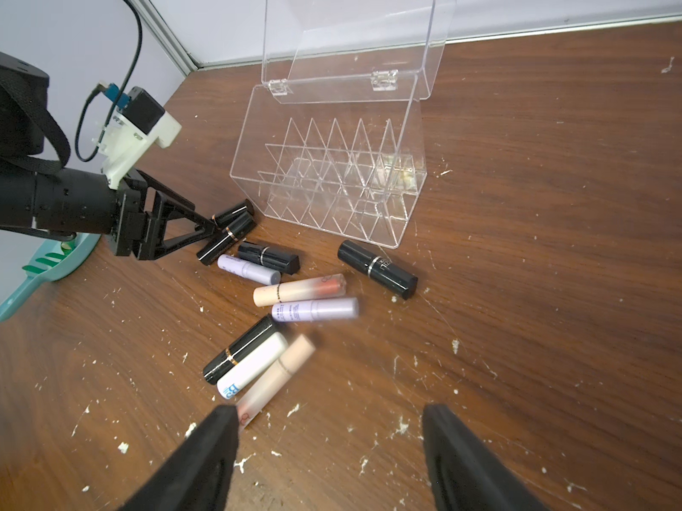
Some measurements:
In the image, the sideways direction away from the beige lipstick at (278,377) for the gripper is right.
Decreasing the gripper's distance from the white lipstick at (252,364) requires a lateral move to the left.
